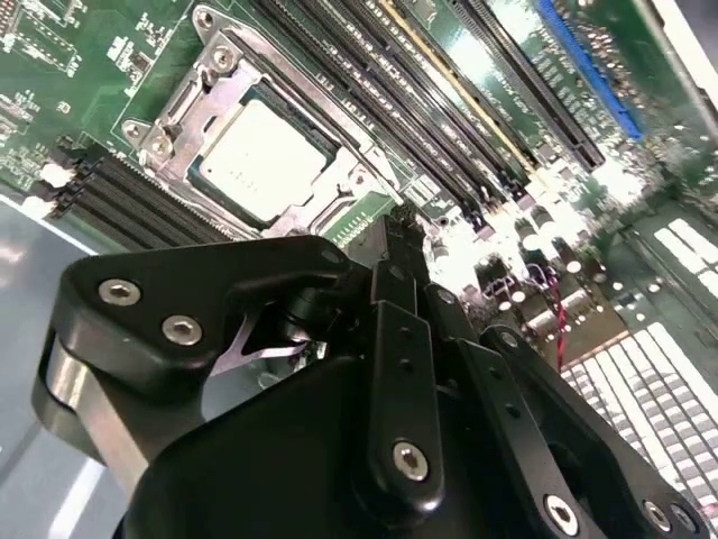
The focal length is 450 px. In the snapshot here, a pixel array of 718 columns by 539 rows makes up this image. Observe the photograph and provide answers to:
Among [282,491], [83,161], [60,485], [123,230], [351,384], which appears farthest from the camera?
[123,230]

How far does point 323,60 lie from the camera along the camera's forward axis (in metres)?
0.164

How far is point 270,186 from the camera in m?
0.189

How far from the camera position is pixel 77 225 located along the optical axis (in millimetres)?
208

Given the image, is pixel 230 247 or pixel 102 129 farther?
pixel 102 129

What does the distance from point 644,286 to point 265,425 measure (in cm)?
19.6

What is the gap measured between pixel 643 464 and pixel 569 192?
136 millimetres

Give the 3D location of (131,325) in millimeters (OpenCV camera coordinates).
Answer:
(-36, 9, 70)

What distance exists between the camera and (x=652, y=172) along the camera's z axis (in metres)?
0.190

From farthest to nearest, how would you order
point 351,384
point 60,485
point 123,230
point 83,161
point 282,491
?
point 123,230 > point 83,161 > point 60,485 > point 351,384 > point 282,491

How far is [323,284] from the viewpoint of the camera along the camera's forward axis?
10.9 cm

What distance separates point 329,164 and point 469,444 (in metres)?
0.132

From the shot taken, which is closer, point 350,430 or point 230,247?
point 350,430

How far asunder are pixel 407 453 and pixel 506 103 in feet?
0.498

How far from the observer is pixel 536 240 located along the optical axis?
201mm

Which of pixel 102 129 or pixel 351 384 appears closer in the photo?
pixel 351 384

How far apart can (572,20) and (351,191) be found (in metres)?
0.099

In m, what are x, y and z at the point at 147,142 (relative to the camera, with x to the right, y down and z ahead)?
(-0.086, -0.051, 0.182)

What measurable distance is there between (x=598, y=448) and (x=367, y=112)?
0.137m

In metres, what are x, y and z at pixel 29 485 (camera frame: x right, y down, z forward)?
(-0.106, 0.071, 0.143)

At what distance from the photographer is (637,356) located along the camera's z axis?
188 mm

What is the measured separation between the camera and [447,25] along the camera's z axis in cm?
15.9

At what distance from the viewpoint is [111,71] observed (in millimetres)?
170
